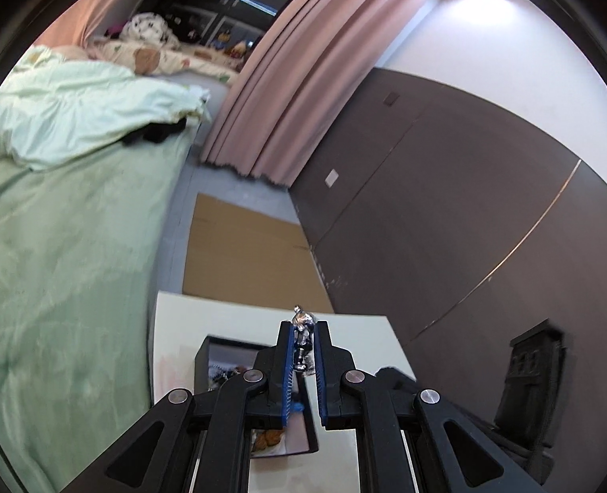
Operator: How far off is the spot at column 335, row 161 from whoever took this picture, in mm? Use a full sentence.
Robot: From where the picture was taken, the spot at column 335, row 161 is about 1428 millimetres away.
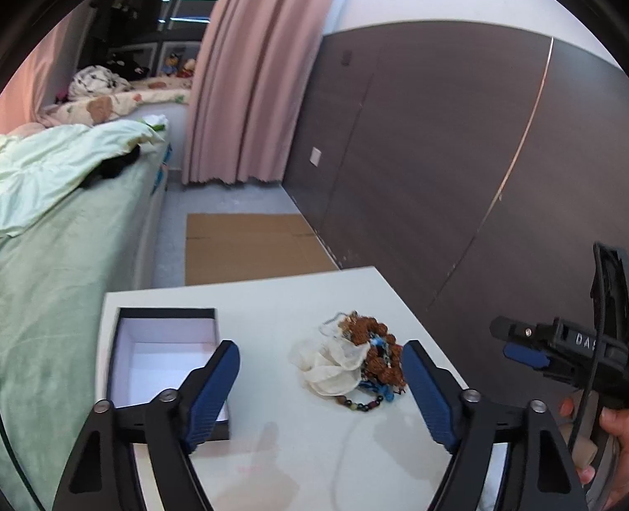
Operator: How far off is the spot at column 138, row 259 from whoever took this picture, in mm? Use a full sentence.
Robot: From where the picture was taken, the spot at column 138, row 259 is about 555 millimetres away.
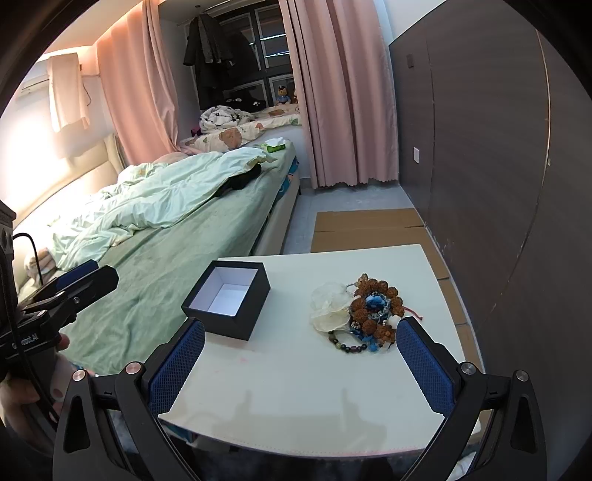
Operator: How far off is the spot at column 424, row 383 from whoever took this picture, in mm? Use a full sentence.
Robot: From where the picture was taken, the spot at column 424, row 383 is about 71 millimetres away.
